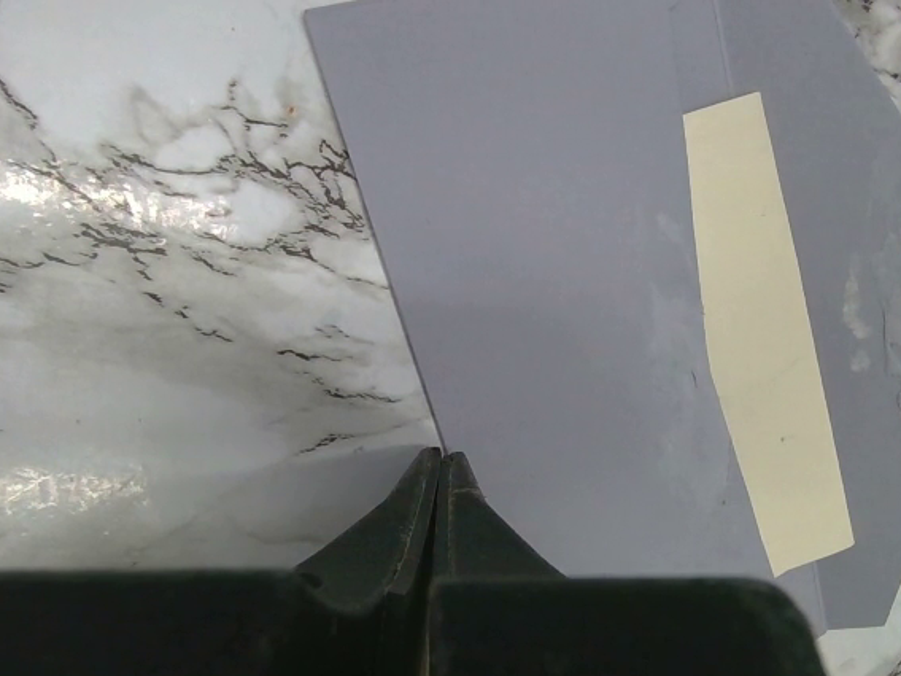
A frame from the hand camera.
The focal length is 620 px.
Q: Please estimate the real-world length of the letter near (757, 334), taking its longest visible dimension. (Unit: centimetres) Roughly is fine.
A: 15 cm.
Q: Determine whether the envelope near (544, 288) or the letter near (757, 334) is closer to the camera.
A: The envelope.
